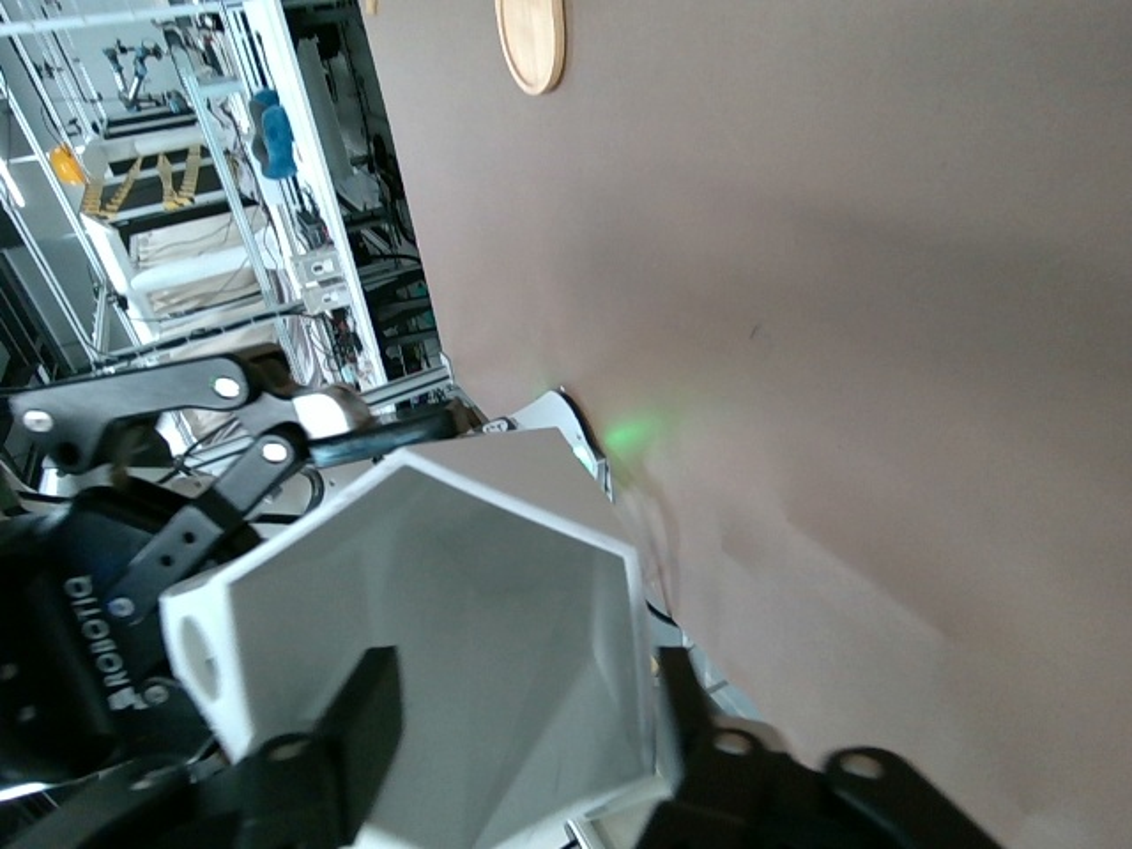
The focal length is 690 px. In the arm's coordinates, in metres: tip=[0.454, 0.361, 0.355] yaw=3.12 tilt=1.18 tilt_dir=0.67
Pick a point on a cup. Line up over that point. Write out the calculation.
Cup: pixel (480, 619)
Going straight down, the gripper lands at: (607, 634)
Offset right in the image: about -0.025 m
Offset up in the image: about -0.009 m (measured parallel to the ground, though from here the point appears above the landing spot)
Image right, in the arm's axes = (cos(yaw), sin(yaw)) = (cos(3.12), sin(3.12)) = (-1.000, 0.022)
Image up, in the arm's axes = (-sin(yaw), cos(yaw)) = (-0.022, -1.000)
Move = offset right * image right + offset up * image up = -0.025 * (-1.000, 0.022) + (-0.009) * (-0.022, -1.000) = (0.025, 0.008) m
Target = tip + move = (0.454, 0.361) + (0.025, 0.008) = (0.479, 0.369) m
Length of the move = sqrt(0.025^2 + 0.008^2) = 0.026 m
Lined up before the move (within 0.02 m)? 0.026 >= 0.02, so no
